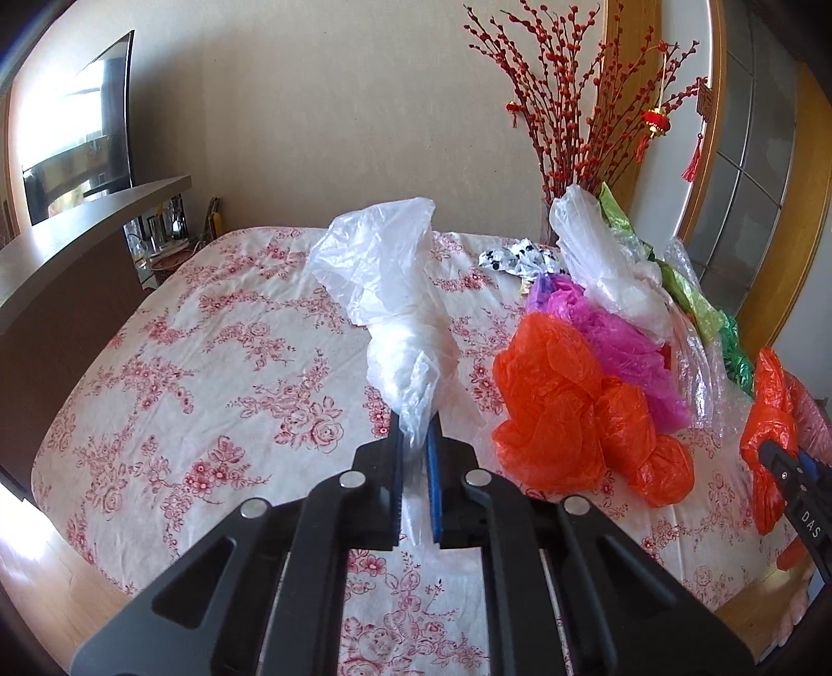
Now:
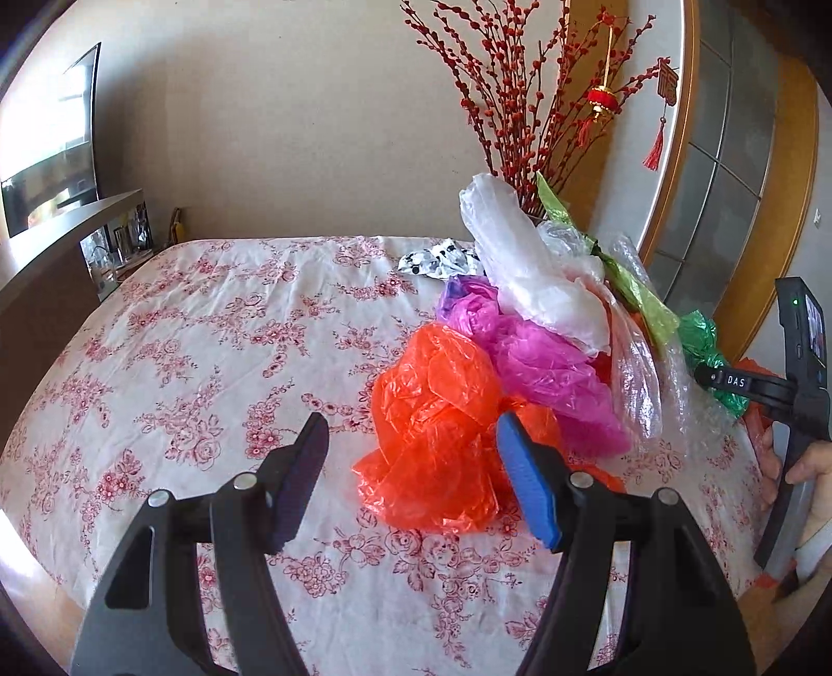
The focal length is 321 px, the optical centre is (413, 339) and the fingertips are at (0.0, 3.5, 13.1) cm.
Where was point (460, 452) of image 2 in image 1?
[580, 420]
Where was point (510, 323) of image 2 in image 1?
[595, 316]
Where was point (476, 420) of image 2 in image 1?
[589, 394]
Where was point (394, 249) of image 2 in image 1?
[470, 246]
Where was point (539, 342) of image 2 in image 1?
[625, 332]
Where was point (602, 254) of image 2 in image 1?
[657, 259]
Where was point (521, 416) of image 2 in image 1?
[621, 391]
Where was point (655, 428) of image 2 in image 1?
[708, 408]
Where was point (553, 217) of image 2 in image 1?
[614, 225]
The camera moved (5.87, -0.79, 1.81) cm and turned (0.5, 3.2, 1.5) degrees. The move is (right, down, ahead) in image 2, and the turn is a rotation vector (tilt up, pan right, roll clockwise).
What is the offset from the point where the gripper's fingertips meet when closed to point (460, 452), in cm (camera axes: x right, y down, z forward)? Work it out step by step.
Match in image 1: (580, 420)
Lens distortion: too large to triangulate
Estimated depth ~ 12.9 cm
Right of the camera ~ 2.0 cm
Down from the camera ~ 4.8 cm
From the fingertips = (right, down, depth) - fingertips = (2.0, 4.8, 12.9) - (0.0, 3.5, 13.1) = (2.0, 1.3, -0.2) cm
Between the fingers? maybe
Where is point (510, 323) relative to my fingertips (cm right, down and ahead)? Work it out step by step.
Match in image 1: (595, 316)
Lens distortion: too large to triangulate
Estimated depth ~ 18.0 cm
Right of the camera ~ 5.6 cm
Down from the camera ~ -1.0 cm
From the fingertips = (right, down, depth) - fingertips = (5.6, -1.0, 18.0) - (0.0, 3.5, 13.1) = (5.6, -4.5, 4.9) cm
Between the fingers? no
